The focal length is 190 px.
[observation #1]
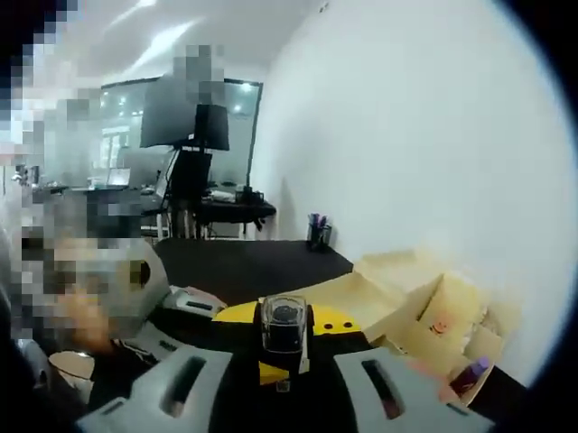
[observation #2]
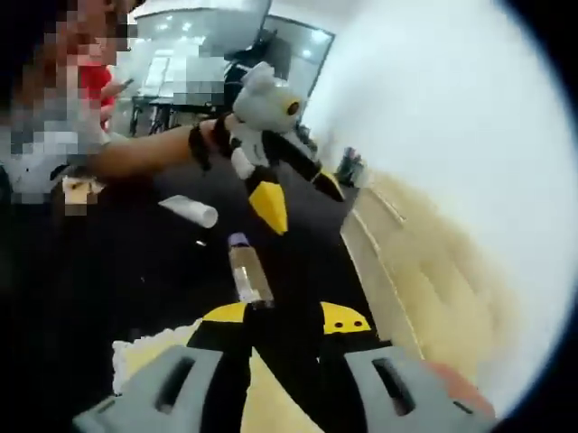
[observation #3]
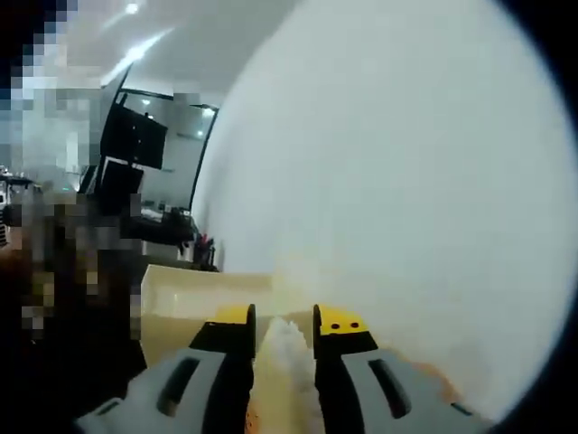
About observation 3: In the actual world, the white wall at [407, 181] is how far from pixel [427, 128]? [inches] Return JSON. {"value_in": 2.5}
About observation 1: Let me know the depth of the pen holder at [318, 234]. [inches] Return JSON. {"value_in": 29.5}
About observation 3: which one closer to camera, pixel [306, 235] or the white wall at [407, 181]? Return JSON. {"value": "white wall at [407, 181]"}
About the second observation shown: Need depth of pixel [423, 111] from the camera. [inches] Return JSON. {"value_in": 16.8}
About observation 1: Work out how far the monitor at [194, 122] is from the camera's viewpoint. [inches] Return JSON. {"value_in": 19.7}
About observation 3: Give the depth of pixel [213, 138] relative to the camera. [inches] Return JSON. {"value_in": 73.1}
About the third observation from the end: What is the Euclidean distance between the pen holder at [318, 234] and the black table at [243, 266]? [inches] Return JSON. {"value_in": 13.1}
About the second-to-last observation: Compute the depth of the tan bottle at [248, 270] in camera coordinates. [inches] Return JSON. {"value_in": 7.2}
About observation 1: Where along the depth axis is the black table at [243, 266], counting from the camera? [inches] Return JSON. {"value_in": 21.6}
